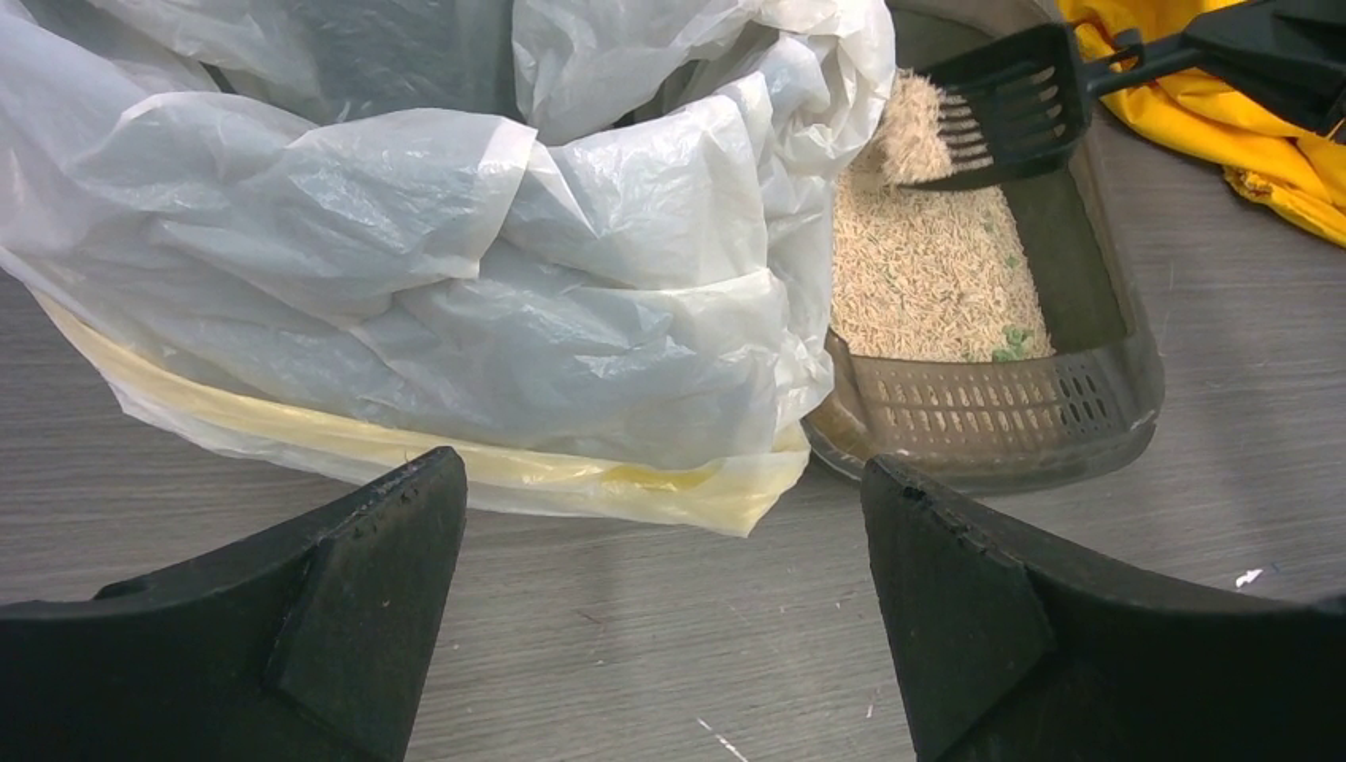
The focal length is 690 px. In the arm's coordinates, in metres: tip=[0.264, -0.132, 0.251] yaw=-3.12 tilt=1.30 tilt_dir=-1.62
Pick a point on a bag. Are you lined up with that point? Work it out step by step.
Bag: pixel (357, 273)
Where the gripper would land if lowered straight down: (614, 526)
Gap right in the image ≈ -0.066 m
Gap up in the image ≈ 0.032 m
Image right, in the arm's axes = (cos(yaw), sin(yaw)) = (cos(-3.12), sin(-3.12)) = (-1.000, -0.022)
Image up, in the arm's axes = (-sin(yaw), cos(yaw)) = (0.022, -1.000)
Move = gap right × image right + gap up × image up = -0.066 × (-1.000, -0.022) + 0.032 × (0.022, -1.000) = (0.067, -0.031) m
Goal = tip + move = (0.264, -0.132) + (0.067, -0.031) = (0.331, -0.163) m
Length of the move = √(0.067² + (-0.031)²) = 0.074 m
Lined up (within 0.02 m)? 0.074 ≥ 0.02, so no
